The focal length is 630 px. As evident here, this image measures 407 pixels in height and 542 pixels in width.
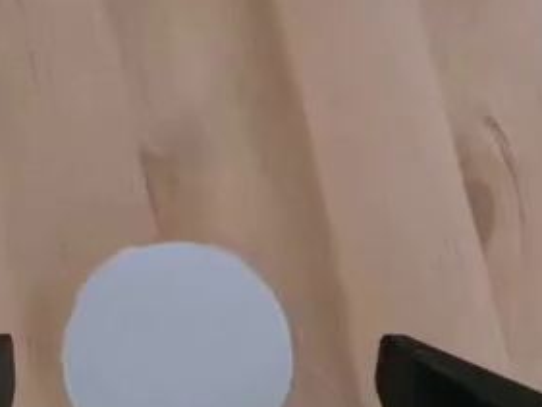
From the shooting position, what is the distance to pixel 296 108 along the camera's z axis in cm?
19.6

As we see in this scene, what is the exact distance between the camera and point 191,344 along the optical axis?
0.393 feet

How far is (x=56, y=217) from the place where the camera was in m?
0.180

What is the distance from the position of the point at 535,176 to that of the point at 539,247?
0.021m

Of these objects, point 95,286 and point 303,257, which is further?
point 303,257

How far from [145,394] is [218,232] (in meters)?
0.077

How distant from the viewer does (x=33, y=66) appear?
0.184 meters

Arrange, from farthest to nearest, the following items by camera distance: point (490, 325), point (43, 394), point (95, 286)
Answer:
point (490, 325), point (43, 394), point (95, 286)

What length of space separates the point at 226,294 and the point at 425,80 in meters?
0.111

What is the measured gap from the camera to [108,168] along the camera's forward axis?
0.605 feet

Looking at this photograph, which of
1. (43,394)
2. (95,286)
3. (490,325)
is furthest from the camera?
(490,325)

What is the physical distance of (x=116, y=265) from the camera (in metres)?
0.120

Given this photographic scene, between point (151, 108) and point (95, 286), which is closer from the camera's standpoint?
point (95, 286)

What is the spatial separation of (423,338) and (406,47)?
8.7 centimetres

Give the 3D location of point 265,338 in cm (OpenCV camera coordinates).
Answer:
(-0.1, 2.6, 12.3)

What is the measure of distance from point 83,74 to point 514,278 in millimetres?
142

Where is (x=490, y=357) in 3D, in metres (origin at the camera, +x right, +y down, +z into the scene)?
(0.063, 0.046, 0.198)

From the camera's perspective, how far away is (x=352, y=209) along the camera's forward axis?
19.5cm

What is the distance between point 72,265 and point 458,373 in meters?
0.121

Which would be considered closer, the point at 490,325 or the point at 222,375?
the point at 222,375

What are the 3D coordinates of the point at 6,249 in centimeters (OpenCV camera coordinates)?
(-7.9, 1.4, 17.7)

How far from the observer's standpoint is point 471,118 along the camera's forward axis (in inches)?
8.04

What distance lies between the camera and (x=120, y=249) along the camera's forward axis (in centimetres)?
18.3
